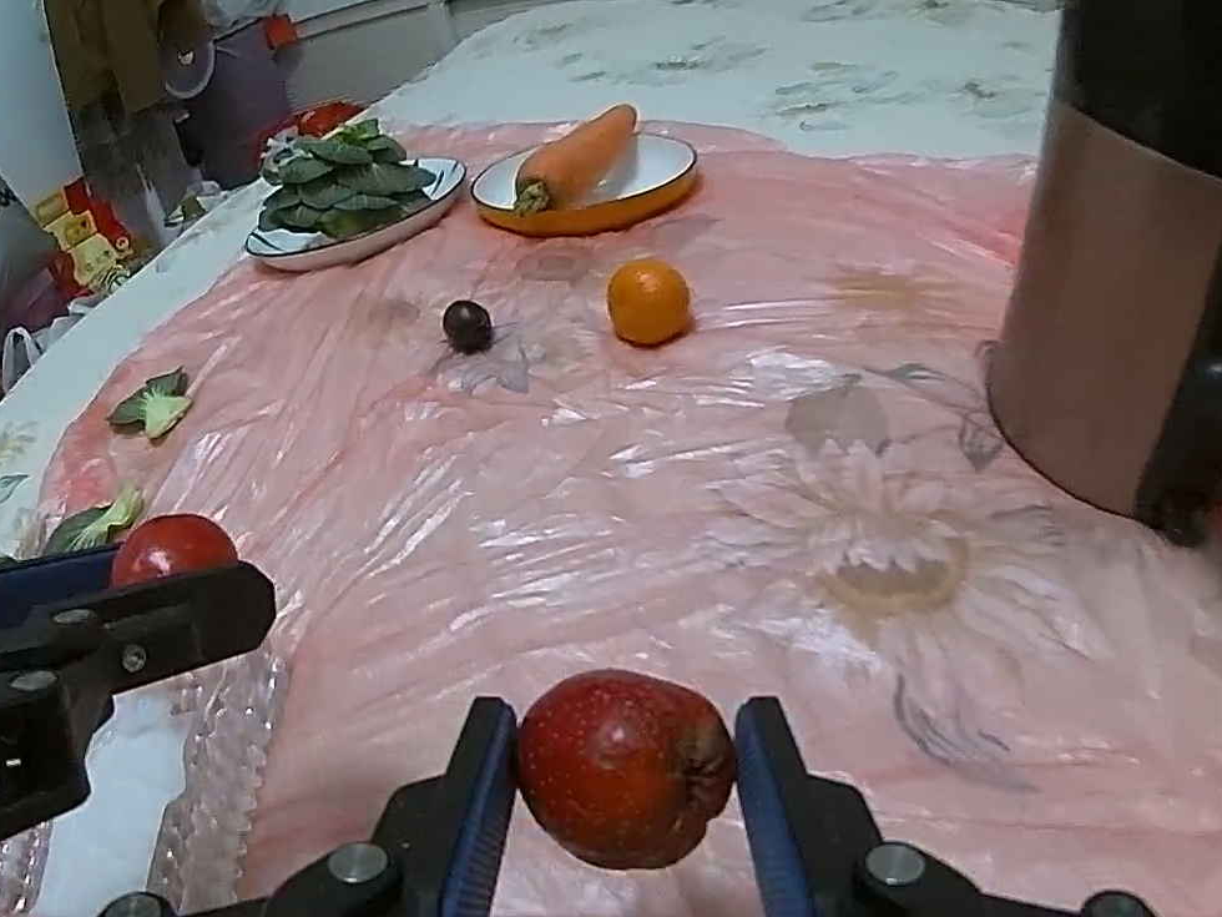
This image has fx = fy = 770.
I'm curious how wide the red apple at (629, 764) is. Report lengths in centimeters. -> about 3.2 centimeters
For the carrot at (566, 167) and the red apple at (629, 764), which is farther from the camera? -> the carrot
